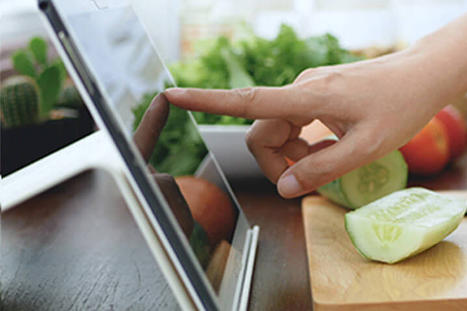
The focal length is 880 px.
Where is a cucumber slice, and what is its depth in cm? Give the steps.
Pixel: (403, 223)
Edge pixels: (351, 237), (466, 206)
Span in the image = sqrt((466 - 351)^2 + (237 - 206)^2) = 119 px
True span: about 8.4 cm
Depth = focal length * true span / span in the image = 880 * 8.4 / 119 = 62.1 cm
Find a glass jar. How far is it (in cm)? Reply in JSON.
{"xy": [353, 4], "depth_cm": 142.9}
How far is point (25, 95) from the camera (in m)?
0.824
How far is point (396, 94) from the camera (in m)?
0.644
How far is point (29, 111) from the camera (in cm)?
83.1
